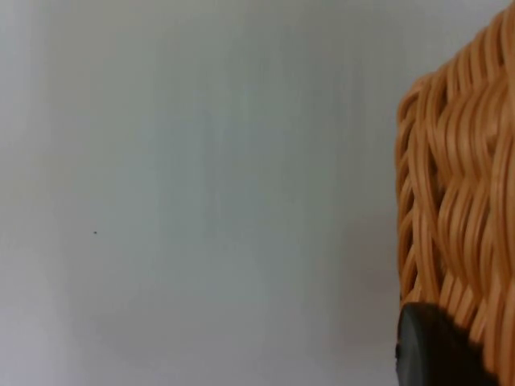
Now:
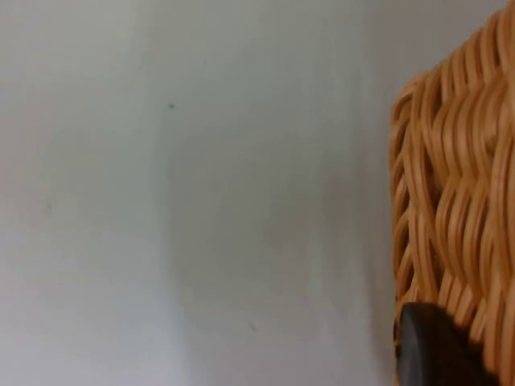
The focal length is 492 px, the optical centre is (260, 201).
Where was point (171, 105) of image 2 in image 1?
out of view
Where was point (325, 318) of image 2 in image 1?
out of view
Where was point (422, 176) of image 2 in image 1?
moved
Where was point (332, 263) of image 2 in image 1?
out of view
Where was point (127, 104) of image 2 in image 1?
out of view
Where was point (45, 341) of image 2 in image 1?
out of view
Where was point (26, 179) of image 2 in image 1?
out of view
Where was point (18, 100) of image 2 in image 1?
out of view
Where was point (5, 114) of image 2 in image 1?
out of view
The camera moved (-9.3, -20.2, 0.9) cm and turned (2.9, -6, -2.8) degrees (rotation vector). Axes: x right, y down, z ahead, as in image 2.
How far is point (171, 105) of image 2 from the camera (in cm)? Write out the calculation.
Same point in image 1: out of view, so can't triangulate
Depth ≈ 17.0 cm
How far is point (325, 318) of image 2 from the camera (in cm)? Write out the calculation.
Same point in image 1: out of view, so can't triangulate
Depth ≈ 19.1 cm
